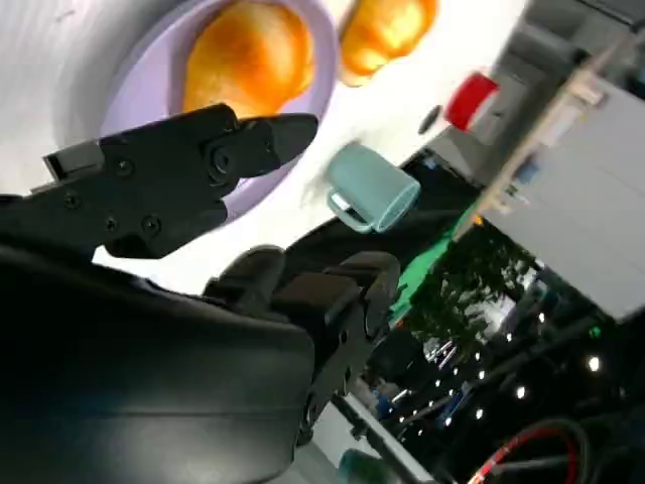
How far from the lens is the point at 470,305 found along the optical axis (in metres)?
4.24

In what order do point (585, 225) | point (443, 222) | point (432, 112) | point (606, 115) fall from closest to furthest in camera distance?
1. point (432, 112)
2. point (443, 222)
3. point (606, 115)
4. point (585, 225)

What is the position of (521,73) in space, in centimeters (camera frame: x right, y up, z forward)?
(91.5, 79.5, 180.0)

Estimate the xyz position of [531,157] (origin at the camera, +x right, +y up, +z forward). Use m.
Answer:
(1.113, 0.469, 2.091)

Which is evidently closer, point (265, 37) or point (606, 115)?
point (265, 37)

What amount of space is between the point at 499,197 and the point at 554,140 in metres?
0.53

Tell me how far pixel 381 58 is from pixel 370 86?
93mm

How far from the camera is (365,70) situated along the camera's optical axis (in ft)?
1.12

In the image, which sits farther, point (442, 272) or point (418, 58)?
point (442, 272)

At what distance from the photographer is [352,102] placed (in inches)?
16.54

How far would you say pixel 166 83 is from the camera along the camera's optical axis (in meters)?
0.23

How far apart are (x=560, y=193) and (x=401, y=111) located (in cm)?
200.3

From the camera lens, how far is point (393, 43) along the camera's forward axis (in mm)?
324

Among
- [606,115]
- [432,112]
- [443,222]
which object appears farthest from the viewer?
[606,115]

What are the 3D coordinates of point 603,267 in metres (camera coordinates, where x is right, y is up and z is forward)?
(1.614, -0.128, 2.251)

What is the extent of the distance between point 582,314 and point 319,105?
510.8cm

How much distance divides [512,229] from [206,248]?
8.150 ft

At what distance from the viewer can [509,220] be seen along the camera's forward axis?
2.47 meters

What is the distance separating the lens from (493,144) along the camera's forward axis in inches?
78.40

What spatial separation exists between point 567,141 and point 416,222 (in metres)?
1.44

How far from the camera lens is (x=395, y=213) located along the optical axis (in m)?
0.51

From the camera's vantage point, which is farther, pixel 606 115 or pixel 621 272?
pixel 621 272

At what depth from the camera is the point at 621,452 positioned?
9.976 feet
